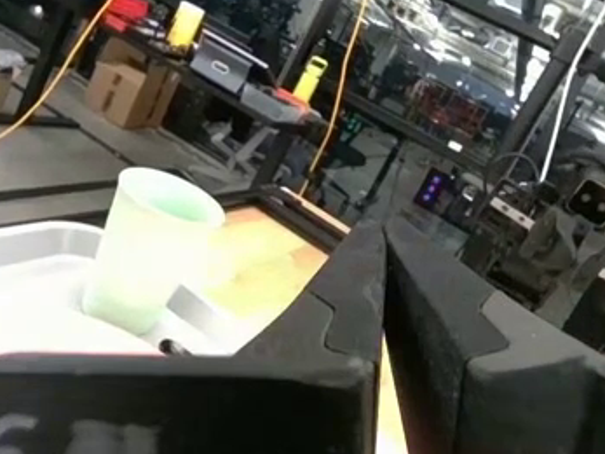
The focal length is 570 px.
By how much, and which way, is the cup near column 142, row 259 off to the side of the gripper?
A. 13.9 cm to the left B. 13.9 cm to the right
A
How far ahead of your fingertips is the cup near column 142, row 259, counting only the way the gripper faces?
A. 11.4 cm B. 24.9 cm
B
